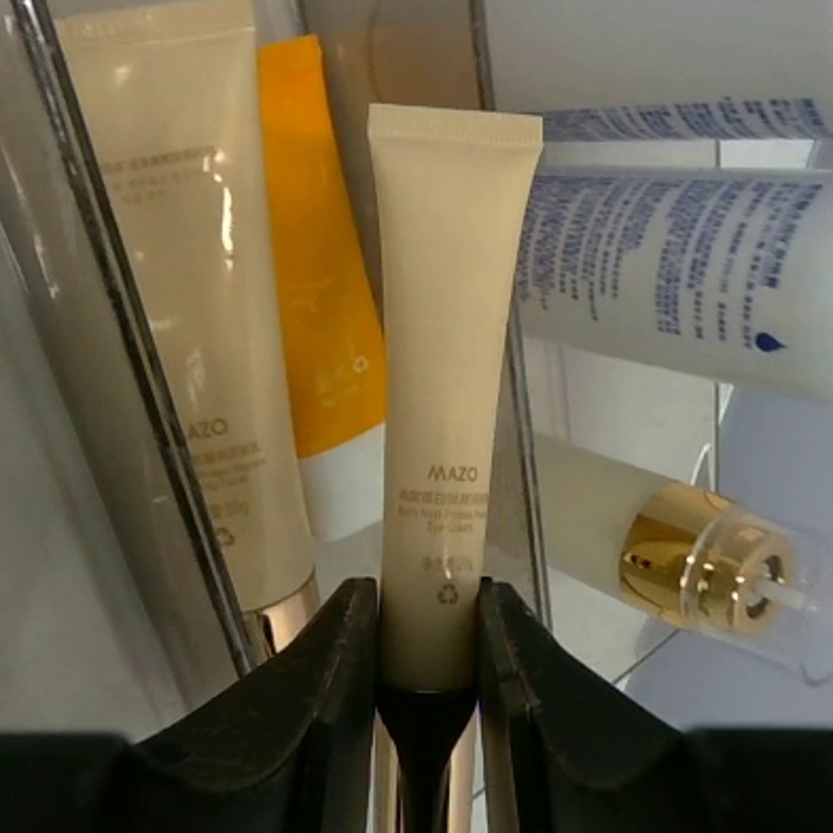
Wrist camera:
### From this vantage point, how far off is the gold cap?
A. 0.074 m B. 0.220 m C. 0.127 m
C.

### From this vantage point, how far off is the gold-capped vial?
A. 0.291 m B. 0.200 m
B.

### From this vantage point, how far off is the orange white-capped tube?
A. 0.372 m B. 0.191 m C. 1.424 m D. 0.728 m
B.

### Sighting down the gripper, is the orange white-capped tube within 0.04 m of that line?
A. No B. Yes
B.

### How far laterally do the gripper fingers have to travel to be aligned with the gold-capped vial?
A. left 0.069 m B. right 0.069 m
B.

